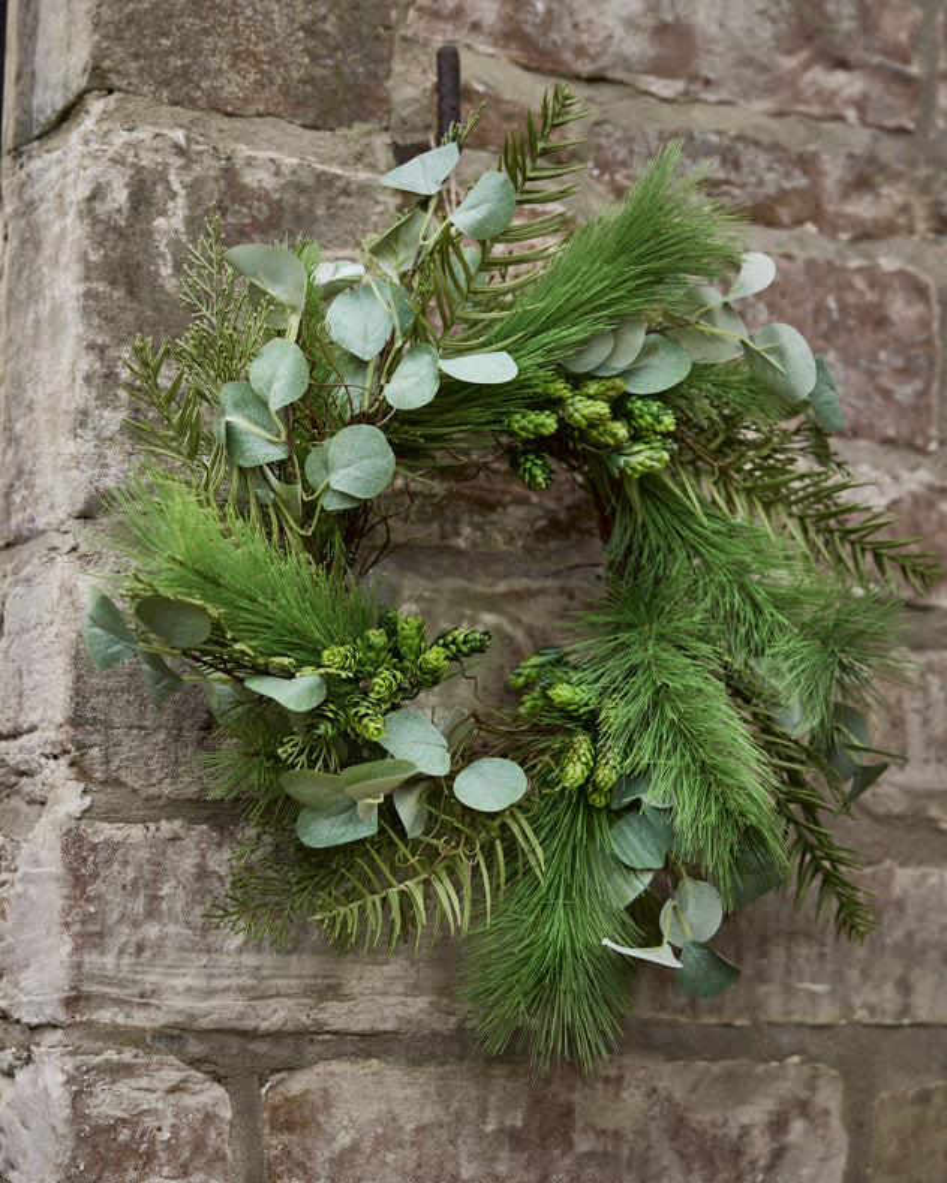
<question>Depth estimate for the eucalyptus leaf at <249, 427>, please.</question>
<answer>1.2 m.</answer>
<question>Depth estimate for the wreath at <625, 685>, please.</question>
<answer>1.2 m.</answer>
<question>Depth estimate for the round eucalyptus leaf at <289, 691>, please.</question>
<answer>1.1 m.</answer>
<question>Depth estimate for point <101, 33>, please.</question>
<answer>1.3 m.</answer>
